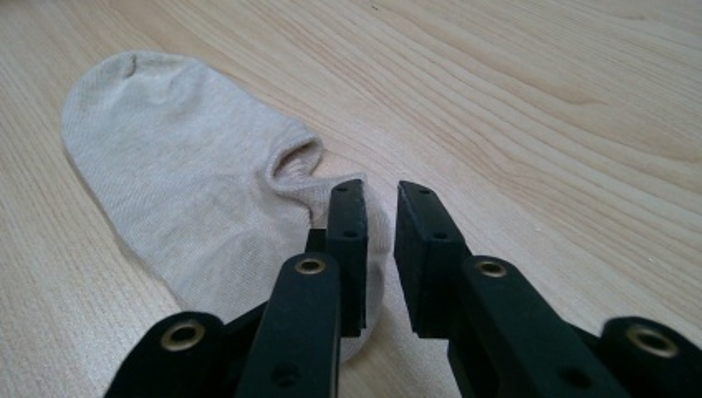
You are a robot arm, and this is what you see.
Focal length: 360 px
Prompt: Check whether the camera can see a wooden table.
Response: Yes.

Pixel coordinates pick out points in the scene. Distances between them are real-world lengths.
Prompt: Pixel (x=505, y=75) and pixel (x=43, y=239): distance?
Response: It comes to 220 millimeters.

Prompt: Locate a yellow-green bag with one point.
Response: I can't find the yellow-green bag in this picture.

Prompt: For this image, is the beige sock located at (x=199, y=181) less than 90 millimeters away from the camera?
Response: No.

